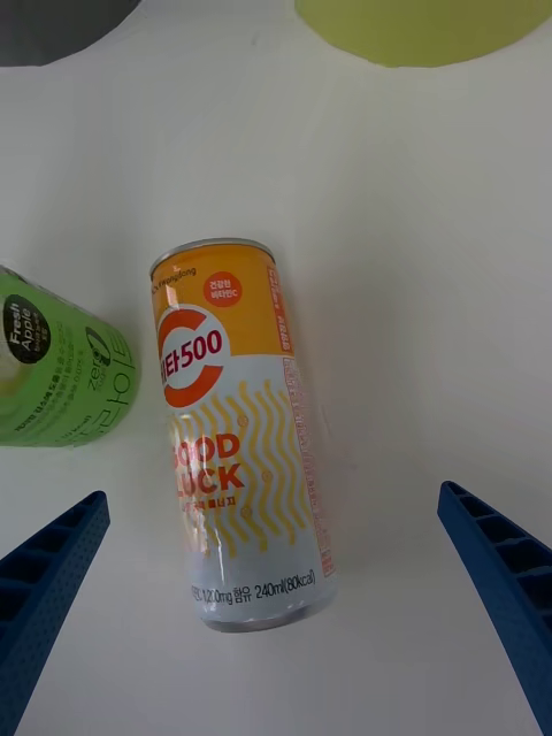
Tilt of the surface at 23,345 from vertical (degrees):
6 degrees
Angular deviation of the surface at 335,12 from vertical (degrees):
3 degrees
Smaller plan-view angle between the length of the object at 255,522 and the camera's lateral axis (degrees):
79 degrees
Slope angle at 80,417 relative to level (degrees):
89 degrees
